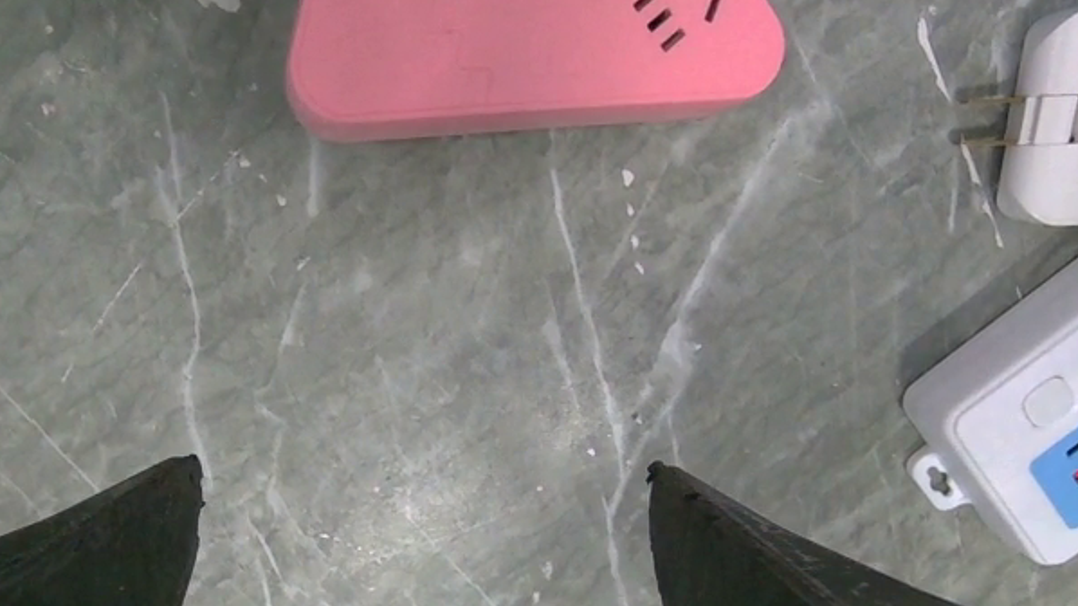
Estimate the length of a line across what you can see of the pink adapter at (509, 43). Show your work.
Physical span ≈ 13.2 cm
Edges: (292, 43), (783, 43)
Apparent span = 783 - 292 = 491 px
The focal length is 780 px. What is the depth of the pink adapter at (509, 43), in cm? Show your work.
Depth = focal length * physical span / apparent span = 780 * 13.2 / 491 = 21.0 cm
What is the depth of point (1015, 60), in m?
0.245
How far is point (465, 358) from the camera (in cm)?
26.8
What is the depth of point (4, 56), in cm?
23.2
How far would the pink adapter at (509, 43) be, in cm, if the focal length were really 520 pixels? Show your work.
Depth = focal length * physical span / apparent span = 520 * 13.2 / 491 = 14.0 cm
